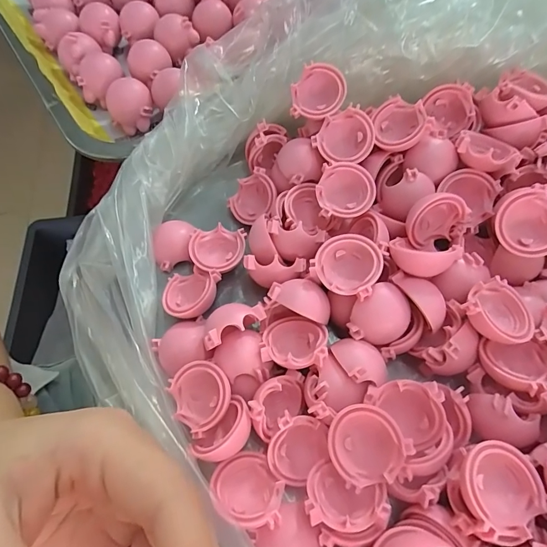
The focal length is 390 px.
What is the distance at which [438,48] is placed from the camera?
0.672 feet

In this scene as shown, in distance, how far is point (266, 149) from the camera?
8.98 inches

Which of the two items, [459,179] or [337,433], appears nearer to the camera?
[337,433]

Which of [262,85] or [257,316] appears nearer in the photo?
[257,316]

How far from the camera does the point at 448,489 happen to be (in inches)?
5.83

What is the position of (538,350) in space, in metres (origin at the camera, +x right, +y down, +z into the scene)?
(0.115, 0.033, 0.170)

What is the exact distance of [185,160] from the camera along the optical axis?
22.2 centimetres

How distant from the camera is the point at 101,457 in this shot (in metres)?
0.121

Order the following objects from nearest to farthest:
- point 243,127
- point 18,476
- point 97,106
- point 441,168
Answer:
point 18,476 < point 441,168 < point 243,127 < point 97,106

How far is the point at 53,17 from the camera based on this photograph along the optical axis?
0.283 meters

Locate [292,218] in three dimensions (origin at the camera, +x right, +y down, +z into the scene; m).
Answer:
(0.010, -0.029, 0.201)

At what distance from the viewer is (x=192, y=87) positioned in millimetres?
228

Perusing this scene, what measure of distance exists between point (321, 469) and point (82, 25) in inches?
12.78

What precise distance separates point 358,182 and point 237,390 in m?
0.120

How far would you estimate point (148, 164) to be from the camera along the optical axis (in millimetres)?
210

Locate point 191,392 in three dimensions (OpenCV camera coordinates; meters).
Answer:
(-0.038, 0.055, 0.180)

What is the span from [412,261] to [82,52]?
0.838 ft

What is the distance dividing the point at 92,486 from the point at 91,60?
0.859ft

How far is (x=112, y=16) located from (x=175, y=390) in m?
0.268

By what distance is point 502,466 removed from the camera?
14.5cm

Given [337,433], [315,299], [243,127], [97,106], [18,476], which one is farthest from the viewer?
[97,106]

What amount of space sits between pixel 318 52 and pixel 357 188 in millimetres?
81

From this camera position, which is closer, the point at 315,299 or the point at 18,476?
the point at 18,476
